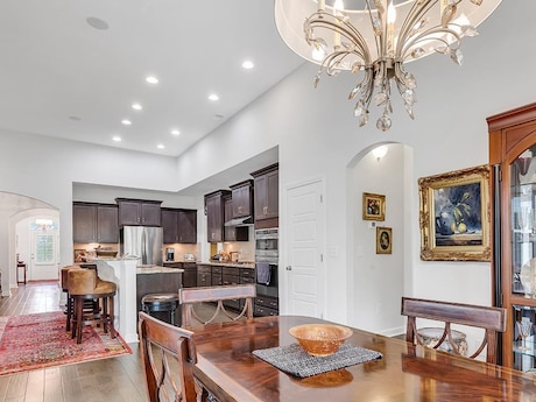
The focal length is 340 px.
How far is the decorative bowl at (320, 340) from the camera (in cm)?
145.2
